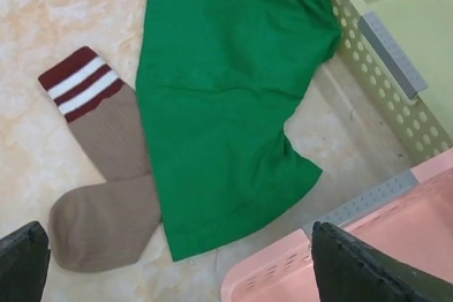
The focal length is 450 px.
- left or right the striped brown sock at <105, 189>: left
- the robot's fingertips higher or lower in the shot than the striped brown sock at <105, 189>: lower
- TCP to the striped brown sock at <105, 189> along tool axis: 175 mm
